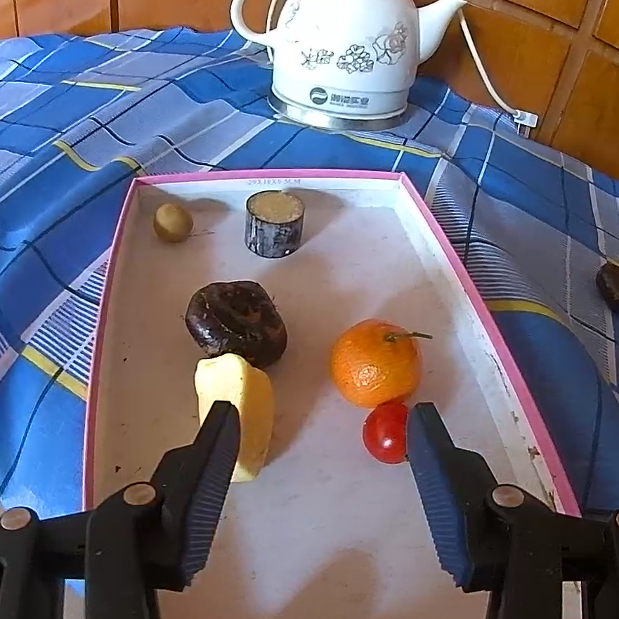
If the white electric kettle near (345, 41) and the dark wrinkled fruit near (237, 319) were packed into a tray keeping their left-to-right order from the photo, which end would the white electric kettle near (345, 41) go in, left or right?
right
If the small brown fruit near (172, 222) had been mistakenly moved to exactly where the red tomato near (385, 433) is, which way would it need to go back in the image, left or right?
left
If a radar at the camera scanned the scene, which of the small brown fruit near (172, 222) or the red tomato near (385, 433) would give the longer echo delay?
the small brown fruit
If both were identical tools, which would look larger to this wrist camera, the red tomato near (385, 433) or the small brown fruit near (172, 222)?
the red tomato
In pixel coordinates with the origin at the top-left and y increasing downward, which has the larger y value: the red tomato near (385, 433) or the white electric kettle near (345, 41)?
the red tomato
